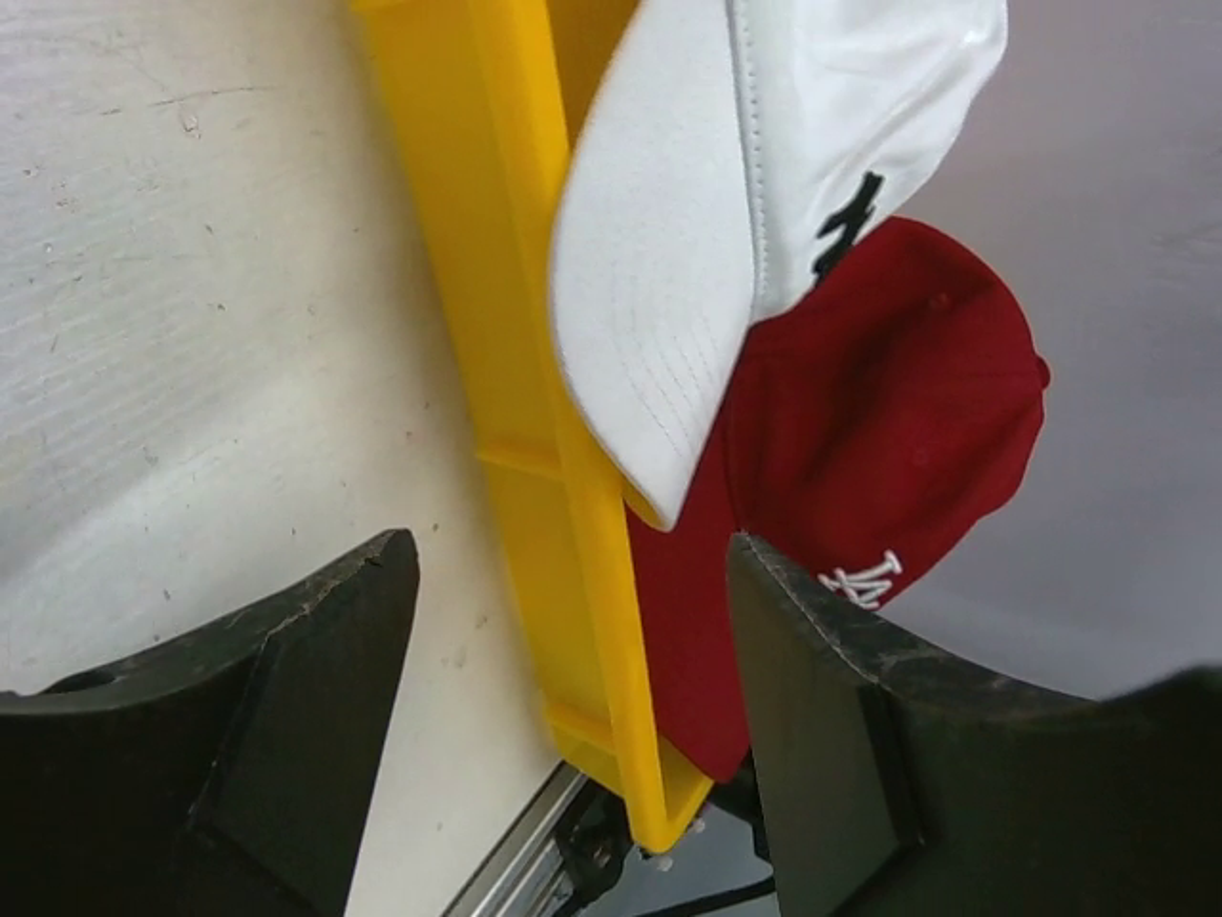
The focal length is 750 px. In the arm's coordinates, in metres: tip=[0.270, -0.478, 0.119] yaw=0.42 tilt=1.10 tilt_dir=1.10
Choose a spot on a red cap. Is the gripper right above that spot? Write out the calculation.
Red cap: at (869, 440)
Spot straight below the gripper: (288, 474)
Offset right in the image ≈ 0.177 m
Offset up in the image ≈ -0.013 m, ignoring height (the point only appears above the landing spot because of the viewpoint)
Image right, in the arm's axes = (cos(yaw), sin(yaw)) = (cos(0.42), sin(0.42)) = (0.913, 0.408)
Image up, in the arm's axes = (-sin(yaw), cos(yaw)) = (-0.408, 0.913)
Move = offset right × image right + offset up × image up = 0.177 × (0.913, 0.408) + (-0.013) × (-0.408, 0.913) = (0.167, 0.060) m
Target = tip + move = (0.270, -0.478) + (0.167, 0.060) = (0.437, -0.418) m
Distance to move = √(0.167² + 0.060²) = 0.177 m
Lined up (within 0.02 m)? 0.177 ≥ 0.02, so no
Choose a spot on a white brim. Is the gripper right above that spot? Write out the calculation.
White brim: at (650, 325)
Spot straight below the gripper: (288, 474)
Offset right in the image ≈ 0.052 m
Offset up in the image ≈ 0.039 m
Image right, in the arm's axes = (cos(yaw), sin(yaw)) = (cos(0.42), sin(0.42)) = (0.913, 0.408)
Image up, in the arm's axes = (-sin(yaw), cos(yaw)) = (-0.408, 0.913)
Move = offset right × image right + offset up × image up = 0.052 × (0.913, 0.408) + 0.039 × (-0.408, 0.913) = (0.032, 0.057) m
Target = tip + move = (0.270, -0.478) + (0.032, 0.057) = (0.302, -0.421) m
Distance to move = √(0.032² + 0.057²) = 0.065 m
Lined up (within 0.02 m)? 0.065 ≥ 0.02, so no
